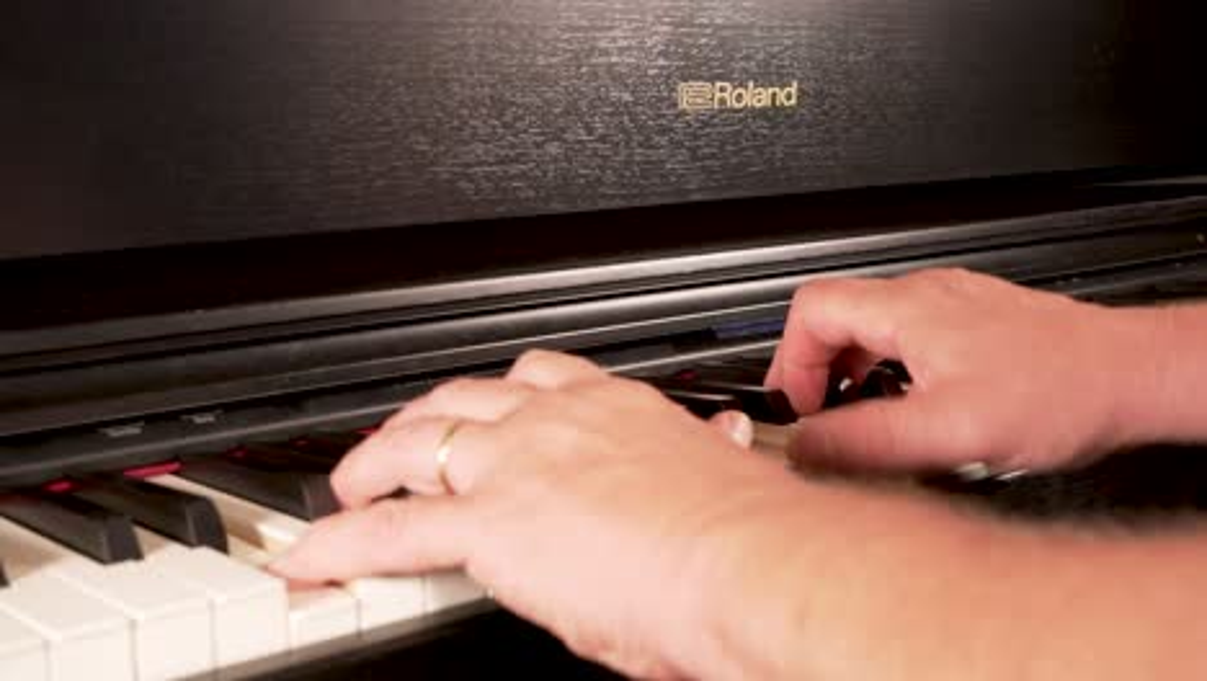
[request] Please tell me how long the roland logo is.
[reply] 0.054 metres
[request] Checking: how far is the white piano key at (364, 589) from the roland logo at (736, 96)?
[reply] 0.404 metres
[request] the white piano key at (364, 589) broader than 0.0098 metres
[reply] yes
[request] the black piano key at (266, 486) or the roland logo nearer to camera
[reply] the black piano key
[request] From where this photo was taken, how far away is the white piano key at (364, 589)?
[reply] 0.699 metres
